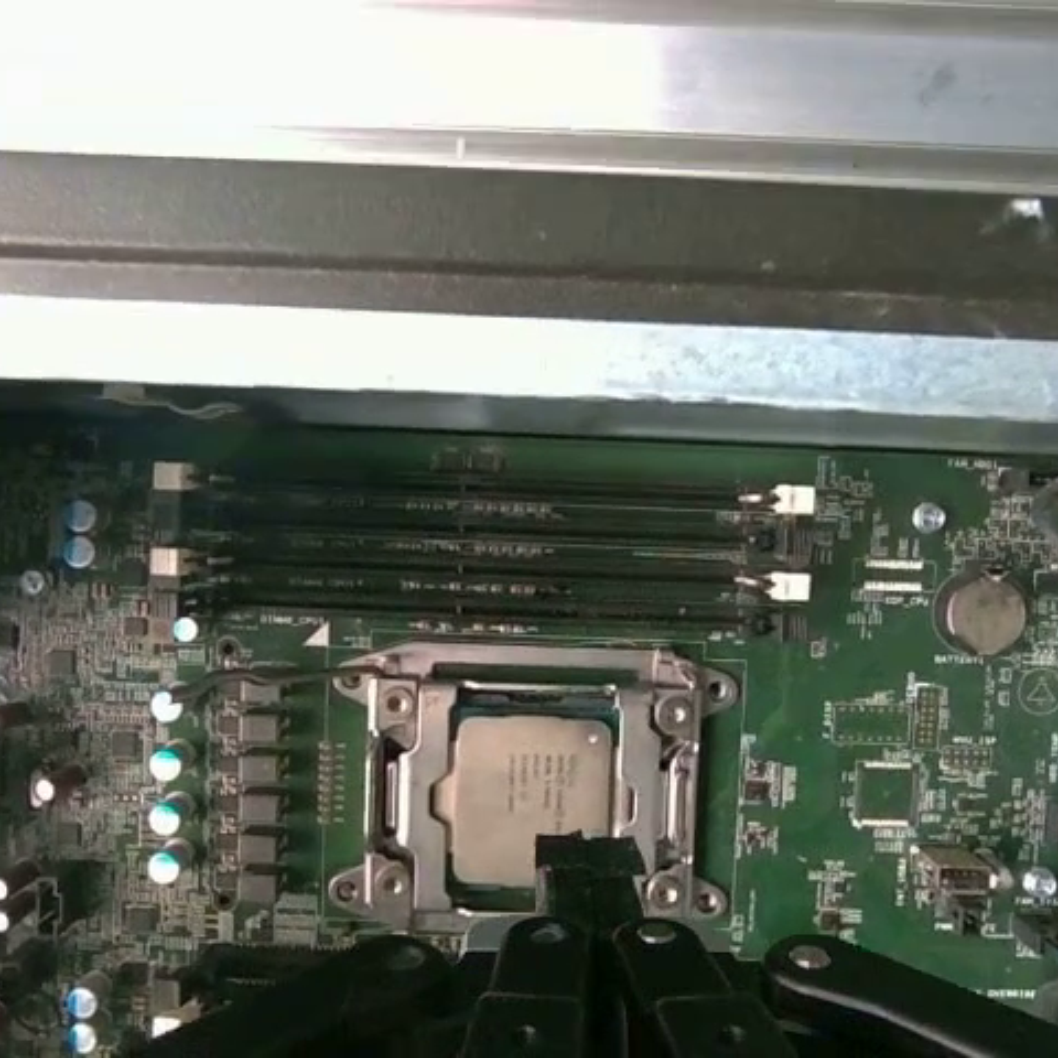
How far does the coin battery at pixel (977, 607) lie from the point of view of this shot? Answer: 223 mm
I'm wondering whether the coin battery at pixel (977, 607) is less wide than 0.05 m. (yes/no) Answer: yes
